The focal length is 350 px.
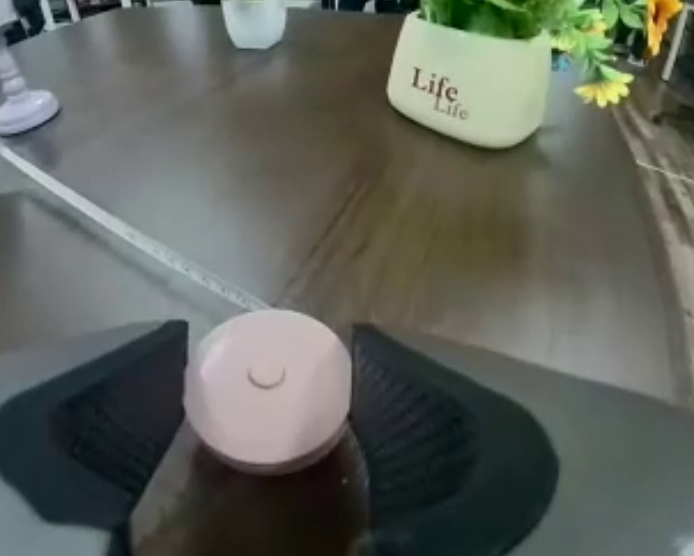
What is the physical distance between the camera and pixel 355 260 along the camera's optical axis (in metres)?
0.175

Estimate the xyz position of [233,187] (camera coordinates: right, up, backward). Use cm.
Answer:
(-7.0, 5.4, -20.1)

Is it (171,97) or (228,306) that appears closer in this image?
(228,306)

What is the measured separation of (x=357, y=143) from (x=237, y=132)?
3.73 inches

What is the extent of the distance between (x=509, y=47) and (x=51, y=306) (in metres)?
0.306

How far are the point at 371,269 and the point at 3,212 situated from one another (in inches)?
9.65

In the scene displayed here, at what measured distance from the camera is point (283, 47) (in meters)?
0.375

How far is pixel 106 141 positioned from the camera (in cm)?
22.5

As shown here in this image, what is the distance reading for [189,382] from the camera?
100 mm

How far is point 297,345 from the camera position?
4.27 inches

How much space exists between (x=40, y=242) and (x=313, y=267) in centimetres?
16.3

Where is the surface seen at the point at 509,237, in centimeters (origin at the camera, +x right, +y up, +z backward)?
(8.8, 1.8, -18.9)

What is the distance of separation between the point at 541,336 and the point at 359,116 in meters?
0.206

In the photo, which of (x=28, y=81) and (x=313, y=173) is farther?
(x=28, y=81)

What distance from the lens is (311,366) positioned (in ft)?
0.355

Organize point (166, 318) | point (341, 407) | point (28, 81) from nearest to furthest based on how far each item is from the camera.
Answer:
point (341, 407) → point (166, 318) → point (28, 81)

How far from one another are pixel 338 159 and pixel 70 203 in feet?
0.611

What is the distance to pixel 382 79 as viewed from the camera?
313mm

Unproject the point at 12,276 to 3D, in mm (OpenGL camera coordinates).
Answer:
(-178, -15, -141)

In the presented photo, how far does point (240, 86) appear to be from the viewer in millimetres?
295

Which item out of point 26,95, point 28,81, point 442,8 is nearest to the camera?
point 442,8

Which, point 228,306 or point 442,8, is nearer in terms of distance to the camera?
point 228,306

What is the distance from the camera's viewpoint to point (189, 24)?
0.472 meters
